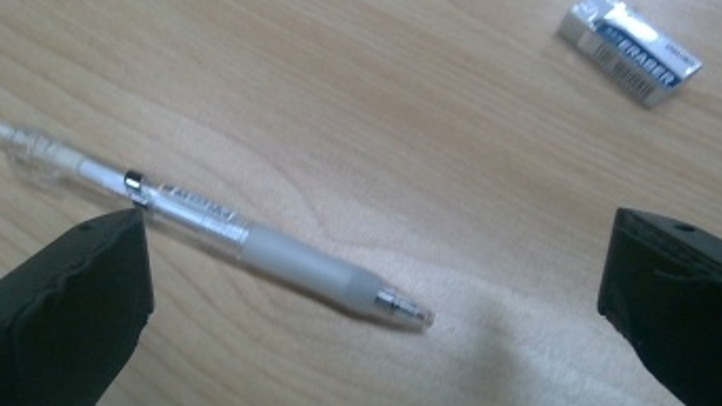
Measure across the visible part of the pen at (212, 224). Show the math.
Actual size: about 1.2 cm
Edges: (204, 244), (220, 205)
Apparent size = sqrt((220 - 204)^2 + (244 - 205)^2) = 42 px
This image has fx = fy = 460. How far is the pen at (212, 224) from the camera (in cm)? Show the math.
Distance from the camera = focal length * actual size / apparent size = 460 * 1.2 / 42 = 13.1 cm
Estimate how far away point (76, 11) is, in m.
0.18
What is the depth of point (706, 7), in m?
0.17
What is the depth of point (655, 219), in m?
0.08
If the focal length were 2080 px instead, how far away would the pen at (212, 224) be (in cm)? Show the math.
Distance from the camera = focal length * actual size / apparent size = 2080 * 1.2 / 42 = 59.4 cm
